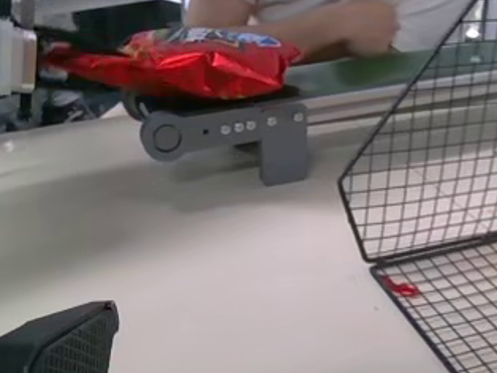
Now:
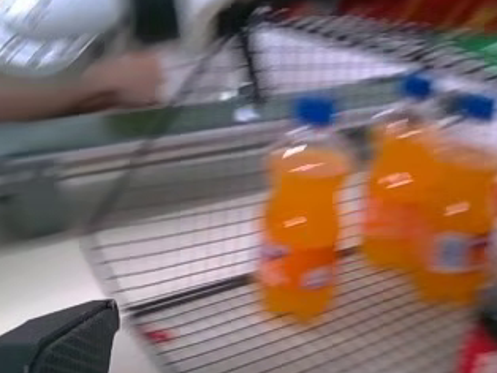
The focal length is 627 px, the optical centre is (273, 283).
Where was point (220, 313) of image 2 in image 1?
[476, 270]
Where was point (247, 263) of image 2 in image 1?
out of view
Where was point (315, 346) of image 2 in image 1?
out of view
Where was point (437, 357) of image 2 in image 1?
out of view
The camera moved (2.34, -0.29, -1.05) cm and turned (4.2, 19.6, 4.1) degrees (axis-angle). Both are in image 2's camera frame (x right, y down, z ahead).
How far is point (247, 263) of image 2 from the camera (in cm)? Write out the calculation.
Same point in image 1: out of view, so can't triangulate
Estimated depth ≈ 51.8 cm
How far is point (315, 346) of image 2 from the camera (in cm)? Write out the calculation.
Same point in image 1: out of view, so can't triangulate
Estimated depth ≈ 42.6 cm
